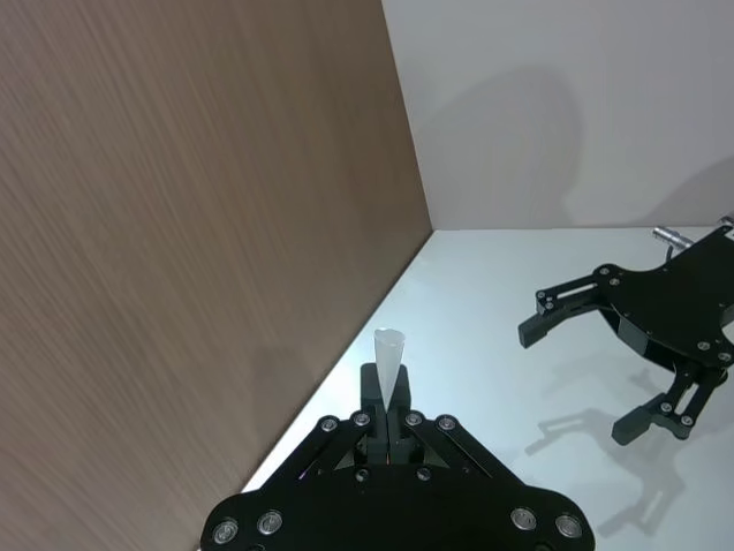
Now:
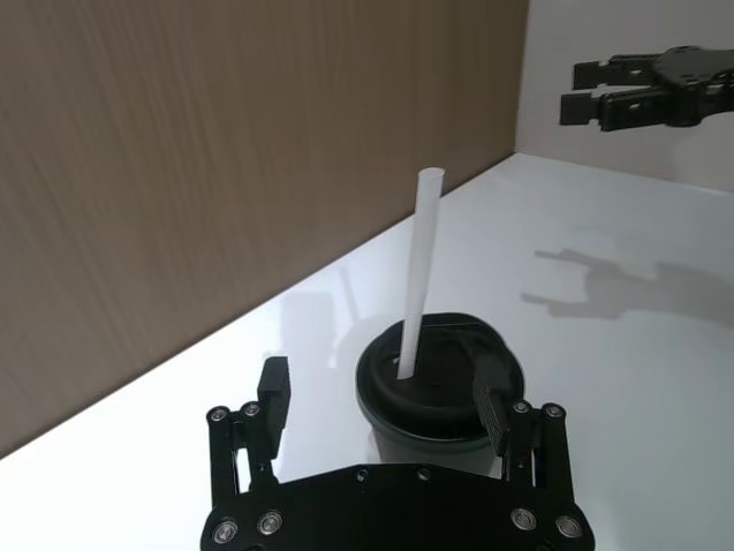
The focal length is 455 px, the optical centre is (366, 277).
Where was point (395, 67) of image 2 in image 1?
[310, 219]
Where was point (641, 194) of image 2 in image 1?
[550, 243]
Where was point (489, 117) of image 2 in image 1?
[401, 212]
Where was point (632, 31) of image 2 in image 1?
[495, 122]
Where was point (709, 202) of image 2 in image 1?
[606, 236]
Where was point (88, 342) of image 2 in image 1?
out of view
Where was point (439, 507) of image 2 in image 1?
on the gripper
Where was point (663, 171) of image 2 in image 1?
[560, 220]
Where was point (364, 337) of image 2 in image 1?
hidden
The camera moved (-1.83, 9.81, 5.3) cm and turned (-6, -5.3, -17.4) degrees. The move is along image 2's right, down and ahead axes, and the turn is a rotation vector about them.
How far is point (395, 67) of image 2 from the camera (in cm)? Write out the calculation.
In image 1: (310, 219)
Lens distortion: small
Without the rotation = (310, 219) rotated by (6, 5.3, 17.4) degrees = (378, 163)
Parallax in y = 163 − 67 = 96 px
Pixels from centre = 163 − 277 = -114 px
Depth = (focal length × move down − pixels from centre × move ahead) / parallax = (455 × 9.81 − (-114) × 5.3) / 96 = (4463.55 − (-604.2)) / 96 = 5067.75 / 96 = 52.8 cm
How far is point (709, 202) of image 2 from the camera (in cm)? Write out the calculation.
In image 1: (606, 236)
Lens distortion: small
Without the rotation = (606, 236) rotated by (6, 5.3, 17.4) degrees = (673, 270)
Parallax in y = 270 − 202 = 68 px
Pixels from centre = 270 − 277 = -7 px
Depth = (focal length × move down − pixels from centre × move ahead) / parallax = (455 × 9.81 − (-7) × 5.3) / 68 = (4463.55 − (-37.1)) / 68 = 4500.65 / 68 = 66.2 cm
